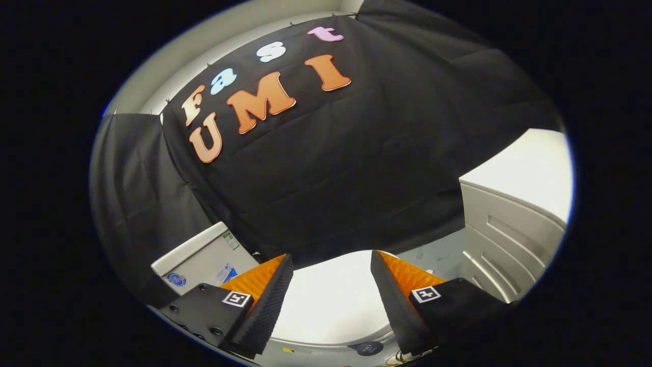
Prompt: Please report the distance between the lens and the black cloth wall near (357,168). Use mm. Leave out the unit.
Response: 948

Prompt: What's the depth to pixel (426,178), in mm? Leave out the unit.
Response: 934

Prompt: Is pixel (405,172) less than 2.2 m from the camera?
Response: yes

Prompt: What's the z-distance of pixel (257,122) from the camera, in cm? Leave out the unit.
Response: 87.8

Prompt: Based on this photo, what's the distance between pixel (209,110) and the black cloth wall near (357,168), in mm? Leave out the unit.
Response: 1198

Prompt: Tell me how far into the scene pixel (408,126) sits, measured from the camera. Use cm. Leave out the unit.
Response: 84.4

